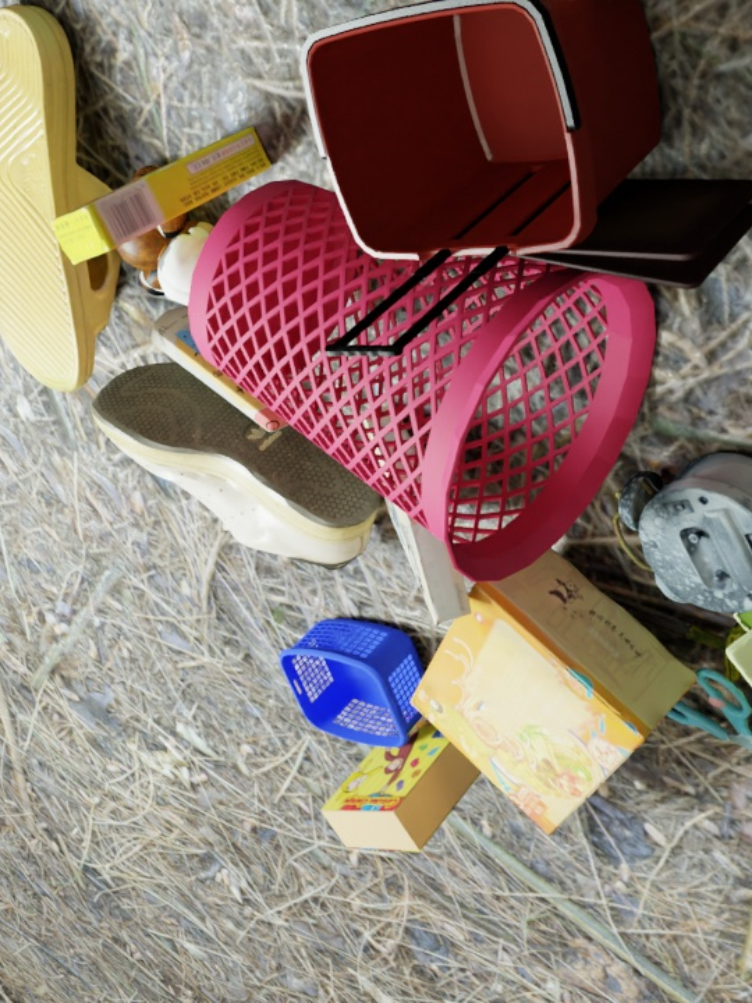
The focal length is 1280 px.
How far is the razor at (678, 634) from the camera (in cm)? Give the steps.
Opposite edges: (611, 595), (744, 685)
Actual size across the line of sight ≈ 10.5 cm
Size in pixels = √((744 − 611)² + (685 − 595)²) = 161 px
Distance from the camera = focal length × actual size / size in pixels = 1280 × 10.5 / 161 = 83.5 cm
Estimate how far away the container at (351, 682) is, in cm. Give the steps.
Opposite edges: (281, 666), (424, 666)
Actual size across the line of sight ≈ 11.8 cm
Size in pixels = 424 − 281 = 143 px
Distance from the camera = focal length × actual size / size in pixels = 1280 × 11.8 / 143 = 105.6 cm
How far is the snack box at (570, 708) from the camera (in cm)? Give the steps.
Opposite edges: (474, 587), (643, 743)
Actual size across the line of sight ≈ 15.9 cm
Size in pixels = √((643 − 474)² + (743 − 587)²) = 230 px
Distance from the camera = focal length × actual size / size in pixels = 1280 × 15.9 / 230 = 88.5 cm
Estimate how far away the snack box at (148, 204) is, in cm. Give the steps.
Opposite edges: (59, 247), (262, 147)
Actual size across the line of sight ≈ 13.8 cm
Size in pixels = √((262 − 59)² + (247 − 147)²) = 226 px
Distance from the camera = focal length × actual size / size in pixels = 1280 × 13.8 / 226 = 78.2 cm
